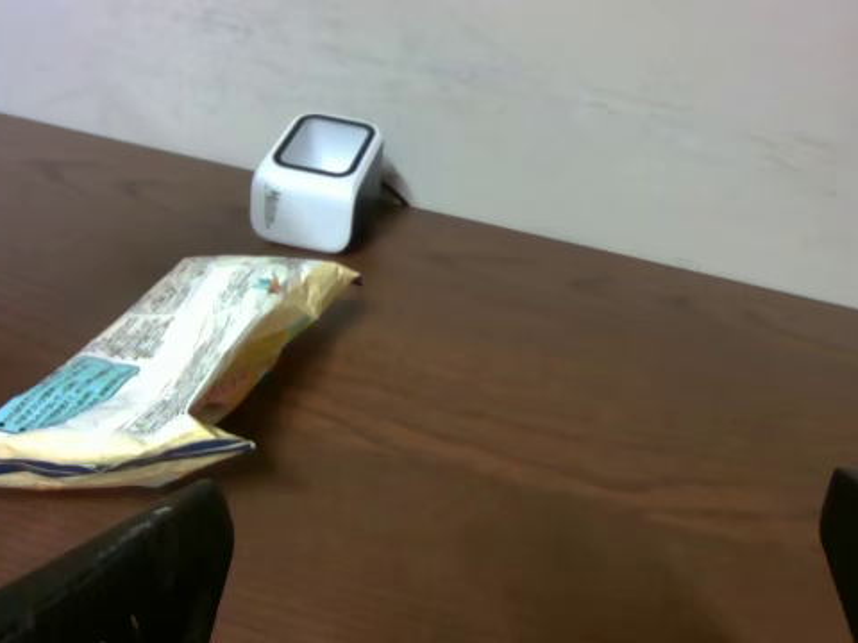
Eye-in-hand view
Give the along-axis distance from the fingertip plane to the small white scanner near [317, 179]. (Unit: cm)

About 41.3 cm

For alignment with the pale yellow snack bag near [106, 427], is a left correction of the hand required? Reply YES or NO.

YES

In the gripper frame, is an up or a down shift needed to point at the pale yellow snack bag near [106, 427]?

Down

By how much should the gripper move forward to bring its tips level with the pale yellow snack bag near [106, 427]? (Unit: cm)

About 13.2 cm

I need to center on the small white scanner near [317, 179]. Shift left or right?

Left

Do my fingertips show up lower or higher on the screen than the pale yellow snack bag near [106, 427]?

Lower

